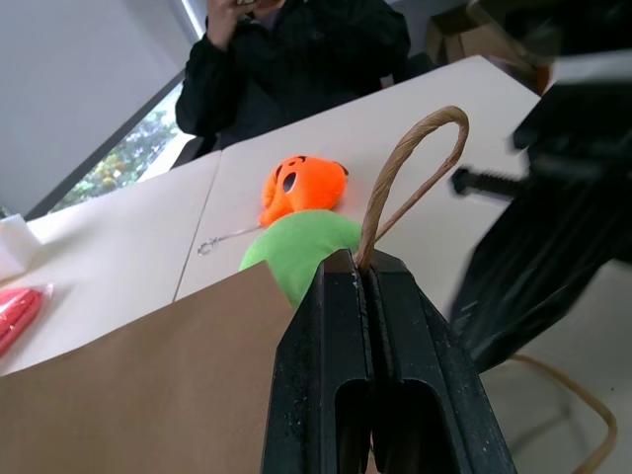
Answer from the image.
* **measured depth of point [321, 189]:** 14.3 inches
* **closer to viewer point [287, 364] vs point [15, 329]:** point [287, 364]
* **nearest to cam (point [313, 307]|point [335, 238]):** point [313, 307]
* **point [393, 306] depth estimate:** 2.7 inches
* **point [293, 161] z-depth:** 15.5 inches
